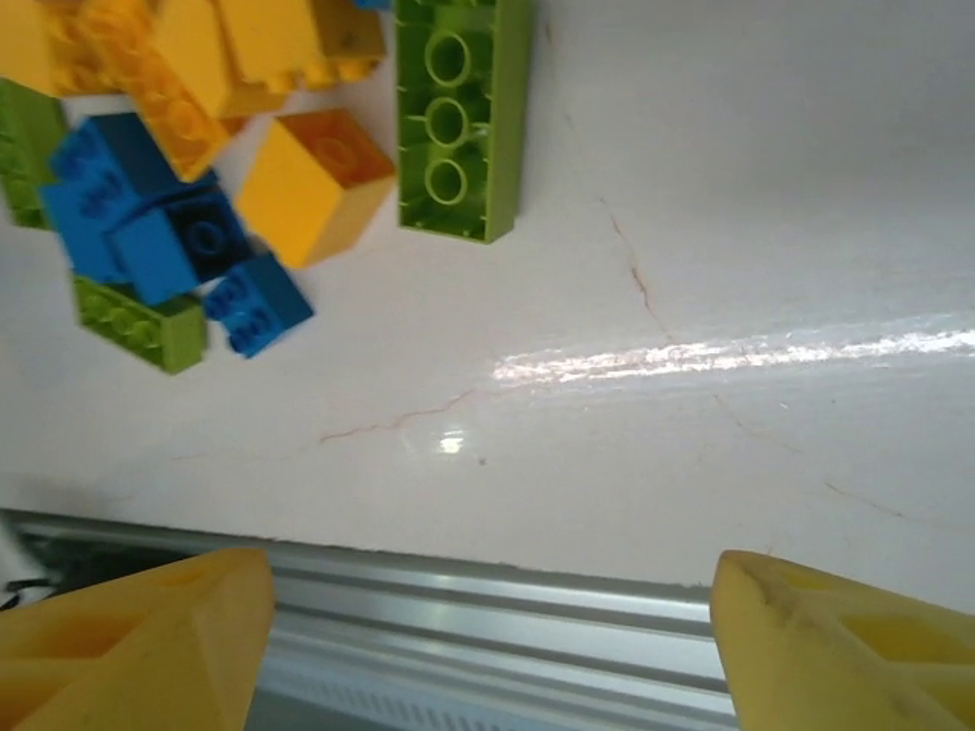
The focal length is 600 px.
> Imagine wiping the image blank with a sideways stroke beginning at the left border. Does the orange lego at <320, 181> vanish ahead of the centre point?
yes
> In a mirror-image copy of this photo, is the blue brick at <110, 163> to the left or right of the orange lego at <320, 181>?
right
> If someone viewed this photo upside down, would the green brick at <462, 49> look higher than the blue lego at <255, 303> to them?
no
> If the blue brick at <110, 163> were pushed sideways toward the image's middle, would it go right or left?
right
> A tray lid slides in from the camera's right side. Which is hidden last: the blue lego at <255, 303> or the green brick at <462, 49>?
the blue lego
